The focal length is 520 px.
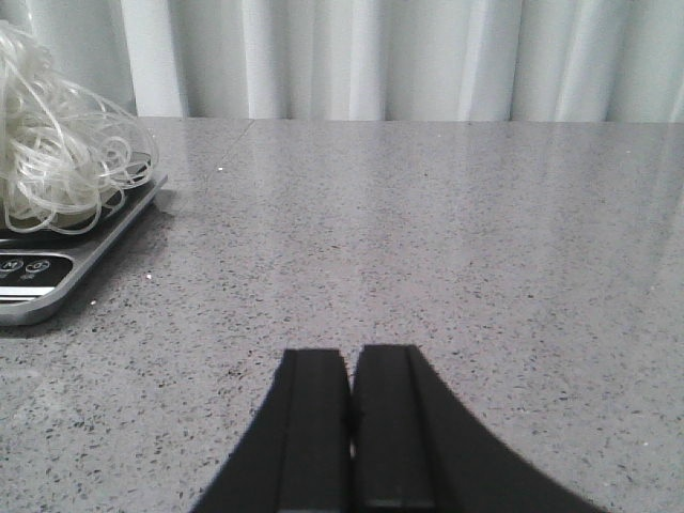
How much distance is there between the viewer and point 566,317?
0.282 meters

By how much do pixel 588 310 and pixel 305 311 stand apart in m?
0.155

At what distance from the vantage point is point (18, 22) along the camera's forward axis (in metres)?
0.670

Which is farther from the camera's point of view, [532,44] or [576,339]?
[532,44]

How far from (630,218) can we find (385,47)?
37.6 cm

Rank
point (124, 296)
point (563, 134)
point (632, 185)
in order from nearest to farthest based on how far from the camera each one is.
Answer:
point (124, 296), point (632, 185), point (563, 134)

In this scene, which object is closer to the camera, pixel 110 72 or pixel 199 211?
pixel 199 211

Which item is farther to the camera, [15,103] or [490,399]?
[15,103]

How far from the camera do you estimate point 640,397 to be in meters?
0.229

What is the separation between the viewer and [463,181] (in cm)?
47.5

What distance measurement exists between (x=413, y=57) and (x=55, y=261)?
51.9 cm

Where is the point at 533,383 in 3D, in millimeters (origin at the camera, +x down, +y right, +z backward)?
(62, 87, -237)

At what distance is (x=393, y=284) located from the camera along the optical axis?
31.2 centimetres

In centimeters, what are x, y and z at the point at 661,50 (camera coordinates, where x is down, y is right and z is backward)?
(-23.4, 39.0, -64.2)

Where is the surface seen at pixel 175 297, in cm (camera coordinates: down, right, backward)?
(3.0, -9.2, -29.9)

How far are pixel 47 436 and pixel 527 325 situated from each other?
8.89 inches

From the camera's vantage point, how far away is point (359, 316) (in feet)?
0.928

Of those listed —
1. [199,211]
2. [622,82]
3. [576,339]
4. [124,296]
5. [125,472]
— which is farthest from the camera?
[622,82]

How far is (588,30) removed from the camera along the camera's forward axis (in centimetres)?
62.7

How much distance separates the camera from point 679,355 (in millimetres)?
255

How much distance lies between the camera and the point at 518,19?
639 mm

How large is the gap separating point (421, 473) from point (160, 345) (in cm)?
21.1

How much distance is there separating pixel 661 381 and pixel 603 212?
0.670 ft
